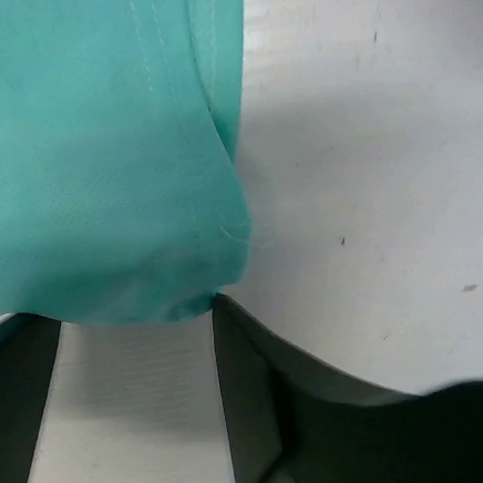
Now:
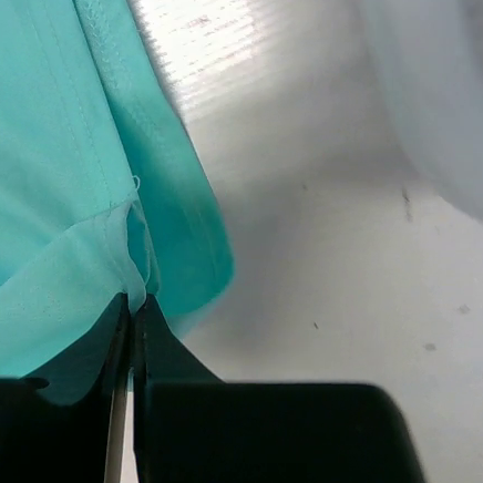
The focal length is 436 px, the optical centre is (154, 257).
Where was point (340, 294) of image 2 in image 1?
[385, 201]
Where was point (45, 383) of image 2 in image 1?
on the gripper
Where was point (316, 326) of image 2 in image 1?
[345, 243]
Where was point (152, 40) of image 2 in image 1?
out of view
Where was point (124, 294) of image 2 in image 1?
moved
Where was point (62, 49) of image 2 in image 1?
out of view
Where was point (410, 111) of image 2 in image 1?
out of view
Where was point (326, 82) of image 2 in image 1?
out of view
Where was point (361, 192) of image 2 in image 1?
[446, 60]
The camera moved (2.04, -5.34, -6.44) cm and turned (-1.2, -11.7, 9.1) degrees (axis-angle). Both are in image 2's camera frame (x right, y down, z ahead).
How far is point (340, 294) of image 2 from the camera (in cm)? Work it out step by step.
Same point in image 1: (385, 201)
Lens distortion: small
Without the rotation = (385, 201) rotated by (1.2, 11.7, -9.1) degrees = (501, 134)
Parallax in x = 501 - 340 = 161 px
Pixels from centre = 501 - 154 = 347 px
Depth = (focal length × move right - pixels from centre × move ahead) / parallax = (436 × 2.04 - 347 × (-6.44)) / 161 = (889.44 - (-2234.68)) / 161 = 3124.12 / 161 = 19.4 cm
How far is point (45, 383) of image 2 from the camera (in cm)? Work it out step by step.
Same point in image 1: it moves with the camera, so can't triangulate
Depth by eye ≈ 7.4 cm
